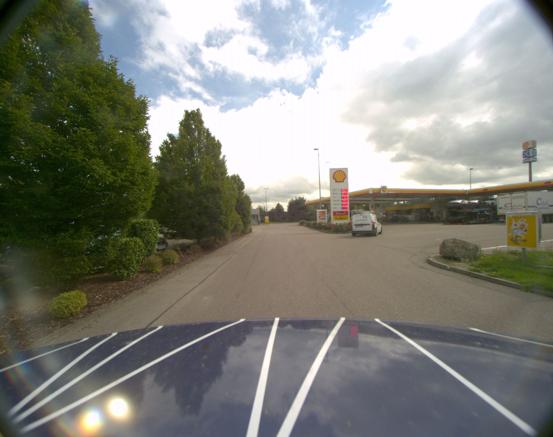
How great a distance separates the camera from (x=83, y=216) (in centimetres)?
311

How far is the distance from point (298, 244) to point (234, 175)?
34.5ft

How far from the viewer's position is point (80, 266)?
11.3ft

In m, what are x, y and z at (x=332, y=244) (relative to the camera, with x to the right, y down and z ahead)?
(3.38, 1.46, 11.88)

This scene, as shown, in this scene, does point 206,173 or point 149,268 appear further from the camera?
point 206,173

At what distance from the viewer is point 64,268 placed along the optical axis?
3.44 metres

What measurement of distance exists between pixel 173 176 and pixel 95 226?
5.15 meters

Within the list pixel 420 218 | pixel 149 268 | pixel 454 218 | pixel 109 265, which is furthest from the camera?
pixel 420 218

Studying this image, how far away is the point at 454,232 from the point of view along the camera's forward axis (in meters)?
16.2

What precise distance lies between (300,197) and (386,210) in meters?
29.5

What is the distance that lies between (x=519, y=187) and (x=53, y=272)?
48528mm

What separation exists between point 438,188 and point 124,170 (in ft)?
141

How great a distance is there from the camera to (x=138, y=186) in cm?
347

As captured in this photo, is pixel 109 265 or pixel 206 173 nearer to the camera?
pixel 109 265

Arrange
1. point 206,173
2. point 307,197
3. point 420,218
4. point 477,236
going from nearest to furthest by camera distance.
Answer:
point 206,173, point 477,236, point 420,218, point 307,197

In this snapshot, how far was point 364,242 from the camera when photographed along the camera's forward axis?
41.7 ft

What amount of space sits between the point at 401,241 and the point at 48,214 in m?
14.4

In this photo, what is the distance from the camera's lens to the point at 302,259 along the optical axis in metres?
7.81

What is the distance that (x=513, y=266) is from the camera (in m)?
5.18

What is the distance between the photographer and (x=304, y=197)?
240 feet

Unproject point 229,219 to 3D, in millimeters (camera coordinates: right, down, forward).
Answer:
(-2269, -64, 9229)

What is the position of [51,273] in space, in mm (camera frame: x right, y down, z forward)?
(-3788, 886, 3248)

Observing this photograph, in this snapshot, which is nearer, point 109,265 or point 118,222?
point 118,222
